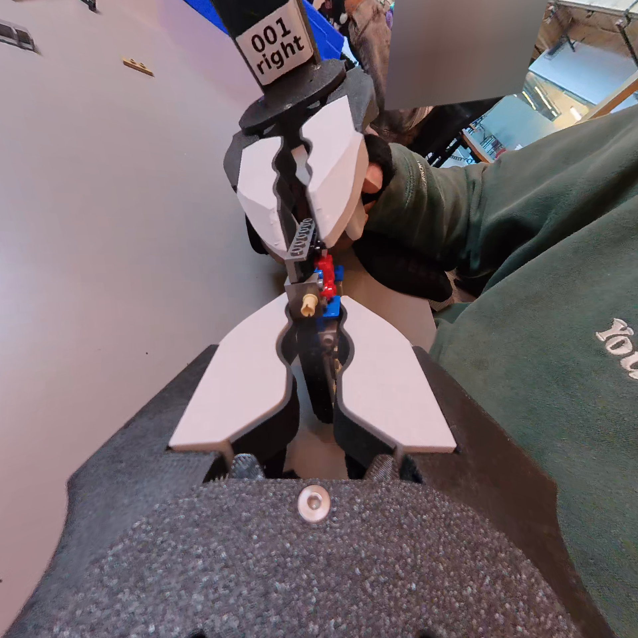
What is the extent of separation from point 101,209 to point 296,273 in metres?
0.151

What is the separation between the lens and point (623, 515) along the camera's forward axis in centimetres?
13.6

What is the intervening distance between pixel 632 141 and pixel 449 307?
21.2 centimetres

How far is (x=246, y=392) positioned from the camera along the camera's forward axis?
0.075 meters

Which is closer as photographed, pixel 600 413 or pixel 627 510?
pixel 627 510

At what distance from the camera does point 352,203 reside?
11.5 cm

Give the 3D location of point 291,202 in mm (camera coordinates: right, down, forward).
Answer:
(-14, -60, 137)

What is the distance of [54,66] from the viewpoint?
0.670ft

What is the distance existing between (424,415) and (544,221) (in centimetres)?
28.9

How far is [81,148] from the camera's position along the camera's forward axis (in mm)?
180

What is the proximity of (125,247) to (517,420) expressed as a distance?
286 millimetres

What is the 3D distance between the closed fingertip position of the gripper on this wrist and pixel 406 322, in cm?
17.8

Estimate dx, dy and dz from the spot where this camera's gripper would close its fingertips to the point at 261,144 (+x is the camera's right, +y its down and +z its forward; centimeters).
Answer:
(-3.2, -9.0, 1.0)

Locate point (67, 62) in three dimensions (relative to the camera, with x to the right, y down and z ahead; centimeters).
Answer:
(-20.1, -20.5, 21.4)

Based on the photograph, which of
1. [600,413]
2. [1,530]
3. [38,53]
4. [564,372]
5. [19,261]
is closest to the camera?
[1,530]

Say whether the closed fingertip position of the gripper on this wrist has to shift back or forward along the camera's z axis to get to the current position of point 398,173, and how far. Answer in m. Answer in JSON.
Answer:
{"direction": "forward", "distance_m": 0.108}

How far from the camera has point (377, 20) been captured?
2.734ft

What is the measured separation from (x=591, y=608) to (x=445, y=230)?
32.2 cm

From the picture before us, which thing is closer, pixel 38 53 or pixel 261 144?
pixel 261 144

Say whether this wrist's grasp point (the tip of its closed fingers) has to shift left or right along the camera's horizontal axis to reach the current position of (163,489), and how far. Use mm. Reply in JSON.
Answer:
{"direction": "left", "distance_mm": 30}

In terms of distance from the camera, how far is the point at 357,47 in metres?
0.868

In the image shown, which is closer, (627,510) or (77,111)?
(627,510)

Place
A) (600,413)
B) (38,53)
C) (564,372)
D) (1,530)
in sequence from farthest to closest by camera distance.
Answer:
(38,53)
(564,372)
(600,413)
(1,530)

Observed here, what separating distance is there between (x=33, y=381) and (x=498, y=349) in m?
0.295

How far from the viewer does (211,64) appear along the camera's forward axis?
359 mm

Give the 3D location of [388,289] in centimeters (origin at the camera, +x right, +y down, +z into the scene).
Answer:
(7.9, -3.3, 30.7)

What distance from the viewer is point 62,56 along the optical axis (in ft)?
0.706
